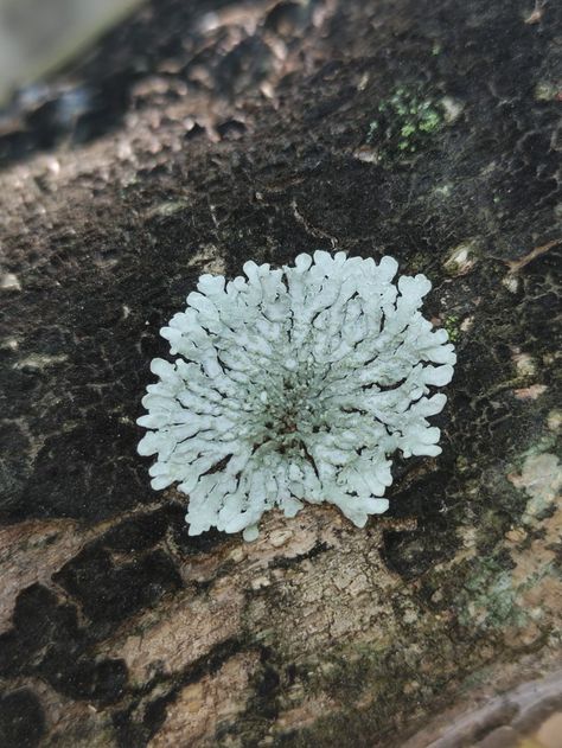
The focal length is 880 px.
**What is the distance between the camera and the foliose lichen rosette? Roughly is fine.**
Around 111 millimeters

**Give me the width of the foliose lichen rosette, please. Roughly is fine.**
Around 40 millimeters

